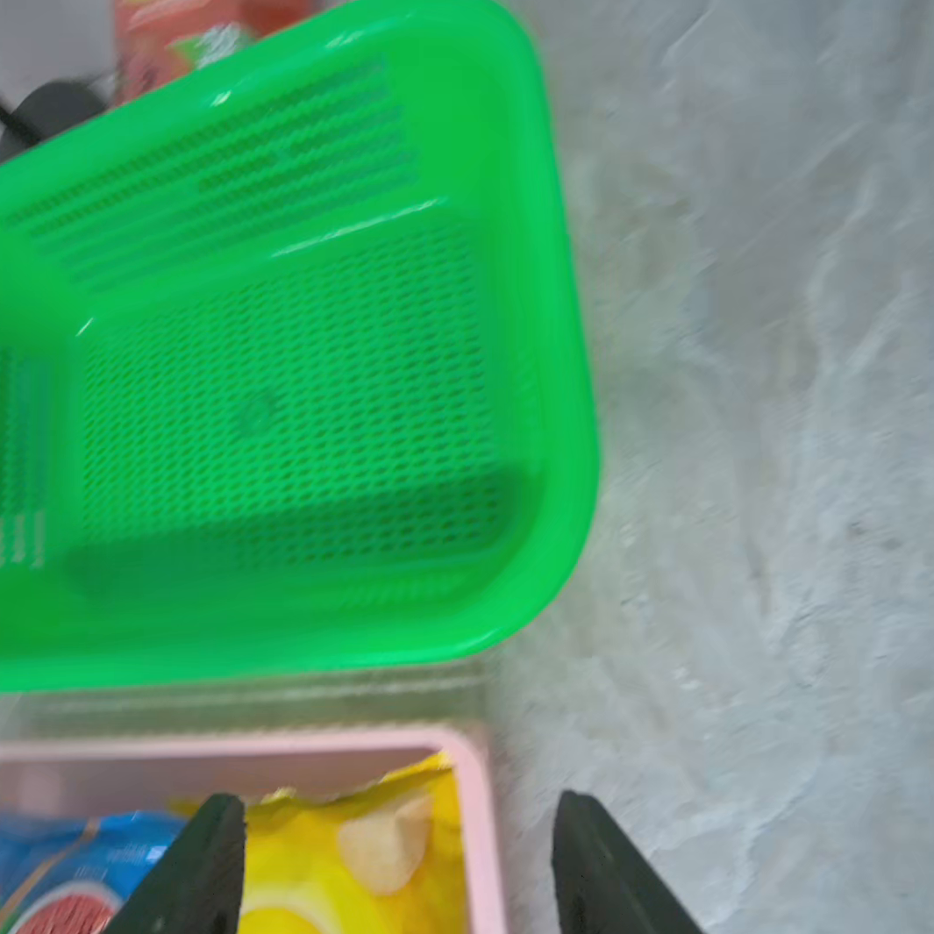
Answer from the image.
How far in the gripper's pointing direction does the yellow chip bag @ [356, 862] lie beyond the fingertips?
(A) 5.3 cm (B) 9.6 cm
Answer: B
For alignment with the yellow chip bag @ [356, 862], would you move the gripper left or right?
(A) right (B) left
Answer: B
